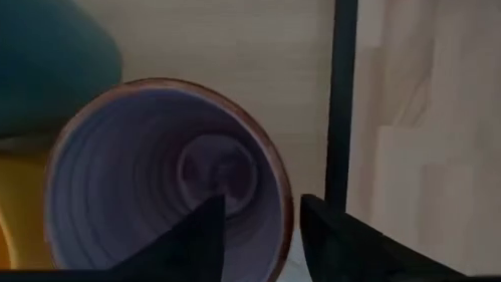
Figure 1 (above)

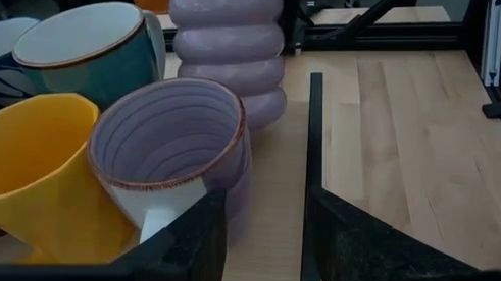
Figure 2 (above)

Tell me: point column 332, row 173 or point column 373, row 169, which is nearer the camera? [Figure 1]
point column 332, row 173
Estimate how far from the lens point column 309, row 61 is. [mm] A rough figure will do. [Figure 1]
approximately 195mm
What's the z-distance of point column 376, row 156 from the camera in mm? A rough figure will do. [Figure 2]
approximately 480mm
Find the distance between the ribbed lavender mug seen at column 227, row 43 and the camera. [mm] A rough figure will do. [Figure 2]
approximately 226mm
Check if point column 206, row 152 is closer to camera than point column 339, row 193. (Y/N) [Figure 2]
Y
